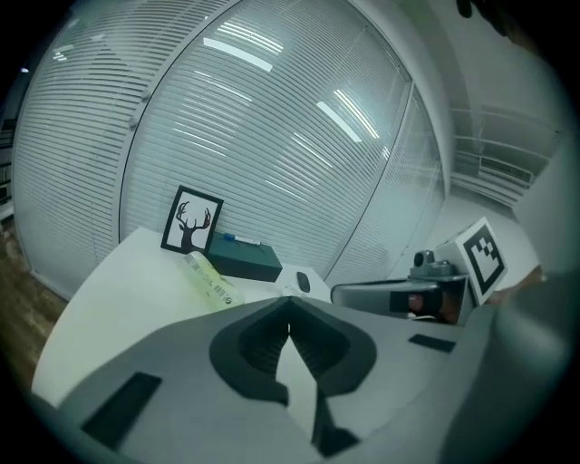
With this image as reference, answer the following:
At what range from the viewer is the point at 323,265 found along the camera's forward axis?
780mm

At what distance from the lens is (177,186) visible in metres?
0.347

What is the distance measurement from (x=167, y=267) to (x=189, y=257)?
7.7cm

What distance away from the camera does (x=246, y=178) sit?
0.436m

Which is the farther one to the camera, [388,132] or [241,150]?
[388,132]

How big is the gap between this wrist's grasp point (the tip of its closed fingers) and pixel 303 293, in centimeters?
39.5

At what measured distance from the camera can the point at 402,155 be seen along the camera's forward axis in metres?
0.706

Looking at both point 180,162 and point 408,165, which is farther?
point 408,165

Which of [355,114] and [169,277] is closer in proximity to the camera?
[169,277]

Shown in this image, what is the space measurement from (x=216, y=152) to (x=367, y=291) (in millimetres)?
497

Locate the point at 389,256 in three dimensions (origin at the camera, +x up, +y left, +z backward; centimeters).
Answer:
(-24.3, -97.3, -115.0)

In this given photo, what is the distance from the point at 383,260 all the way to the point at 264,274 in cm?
120.8

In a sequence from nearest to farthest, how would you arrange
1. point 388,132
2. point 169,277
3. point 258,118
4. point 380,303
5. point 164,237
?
point 380,303 < point 169,277 < point 164,237 < point 258,118 < point 388,132

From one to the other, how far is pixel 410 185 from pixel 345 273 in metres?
0.898

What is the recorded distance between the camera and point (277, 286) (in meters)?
0.440

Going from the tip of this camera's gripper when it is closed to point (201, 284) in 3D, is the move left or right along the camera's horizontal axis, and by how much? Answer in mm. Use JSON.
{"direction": "left", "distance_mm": 205}

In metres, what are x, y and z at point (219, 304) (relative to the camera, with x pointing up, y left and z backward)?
(-0.149, 0.143, -0.240)

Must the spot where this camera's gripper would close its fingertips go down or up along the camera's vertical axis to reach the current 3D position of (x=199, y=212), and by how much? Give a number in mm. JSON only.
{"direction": "up", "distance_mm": 113}

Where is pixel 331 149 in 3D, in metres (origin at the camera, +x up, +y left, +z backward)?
(0.352, -0.175, -0.510)

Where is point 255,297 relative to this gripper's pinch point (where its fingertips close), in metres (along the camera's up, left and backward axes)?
(-0.127, 0.103, -0.236)

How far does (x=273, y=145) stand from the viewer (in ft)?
1.387

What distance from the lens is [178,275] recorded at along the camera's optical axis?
0.894ft

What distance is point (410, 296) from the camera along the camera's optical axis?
0.086 metres

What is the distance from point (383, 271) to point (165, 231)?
168.7cm

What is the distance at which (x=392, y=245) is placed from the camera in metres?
1.087

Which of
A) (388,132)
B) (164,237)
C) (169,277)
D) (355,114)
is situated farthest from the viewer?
(388,132)

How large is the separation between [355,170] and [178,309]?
821 mm
